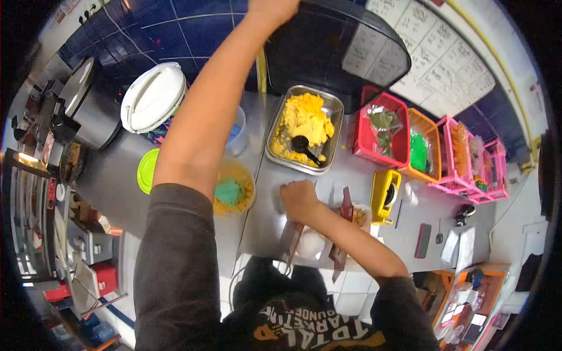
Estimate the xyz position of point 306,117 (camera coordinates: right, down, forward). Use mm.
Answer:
(99, -193, 576)

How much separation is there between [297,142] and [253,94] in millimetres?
342

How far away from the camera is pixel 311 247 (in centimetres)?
50.4

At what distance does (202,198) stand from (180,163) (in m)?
0.044

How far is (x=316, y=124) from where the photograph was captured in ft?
1.916

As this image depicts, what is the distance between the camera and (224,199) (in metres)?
0.518

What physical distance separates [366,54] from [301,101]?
0.293m

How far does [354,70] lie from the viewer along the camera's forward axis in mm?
504

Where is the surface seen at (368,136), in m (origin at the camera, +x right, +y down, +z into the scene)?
(0.359, -0.149, 0.630)

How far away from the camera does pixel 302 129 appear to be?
1.947 ft

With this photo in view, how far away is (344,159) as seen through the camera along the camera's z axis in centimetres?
63.1

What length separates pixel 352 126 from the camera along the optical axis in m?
0.642

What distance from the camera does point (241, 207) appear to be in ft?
1.868

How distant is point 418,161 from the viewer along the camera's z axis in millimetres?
578

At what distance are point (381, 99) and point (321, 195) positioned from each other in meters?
0.477

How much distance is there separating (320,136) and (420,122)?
50.0 centimetres

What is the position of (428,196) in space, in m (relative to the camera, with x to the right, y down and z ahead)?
(0.672, 0.094, 0.584)
